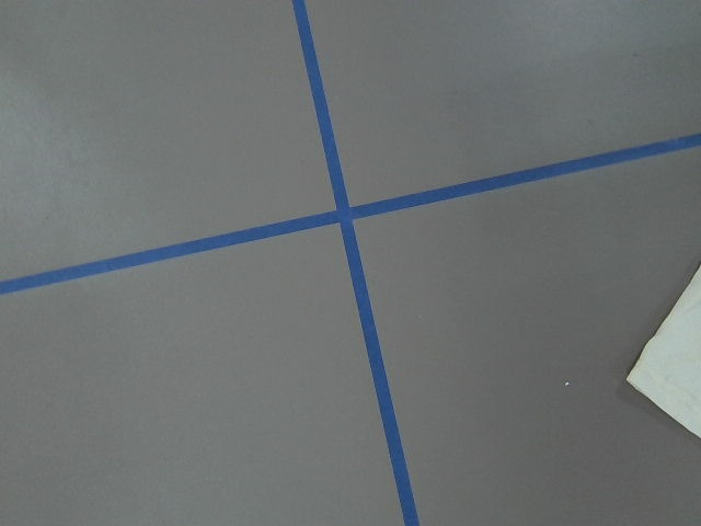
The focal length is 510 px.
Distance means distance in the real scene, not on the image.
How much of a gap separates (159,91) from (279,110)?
10.0 centimetres

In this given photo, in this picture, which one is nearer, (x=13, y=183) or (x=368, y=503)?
(x=368, y=503)

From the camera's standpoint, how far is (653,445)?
370mm

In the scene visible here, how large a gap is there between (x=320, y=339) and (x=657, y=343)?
0.248 metres

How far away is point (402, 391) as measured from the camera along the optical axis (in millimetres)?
377

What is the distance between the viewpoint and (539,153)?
0.402m

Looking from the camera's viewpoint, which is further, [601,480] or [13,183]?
[13,183]

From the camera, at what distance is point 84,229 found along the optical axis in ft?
1.304

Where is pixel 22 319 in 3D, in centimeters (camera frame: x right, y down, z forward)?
(-25.0, 4.1, 38.7)

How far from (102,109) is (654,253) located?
45.0cm

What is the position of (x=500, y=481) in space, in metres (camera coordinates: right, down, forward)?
(0.108, 0.156, 0.368)

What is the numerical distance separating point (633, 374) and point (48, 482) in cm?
43.3

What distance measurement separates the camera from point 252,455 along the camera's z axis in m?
0.371

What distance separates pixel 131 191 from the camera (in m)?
0.402

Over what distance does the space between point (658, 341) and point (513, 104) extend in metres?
0.211

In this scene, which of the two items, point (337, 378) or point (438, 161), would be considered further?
point (438, 161)

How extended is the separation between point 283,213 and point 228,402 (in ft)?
0.488

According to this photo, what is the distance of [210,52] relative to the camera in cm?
42.1

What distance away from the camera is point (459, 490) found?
1.204 ft

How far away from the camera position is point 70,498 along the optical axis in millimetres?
367

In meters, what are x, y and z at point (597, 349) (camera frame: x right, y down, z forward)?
(0.184, 0.062, 0.380)
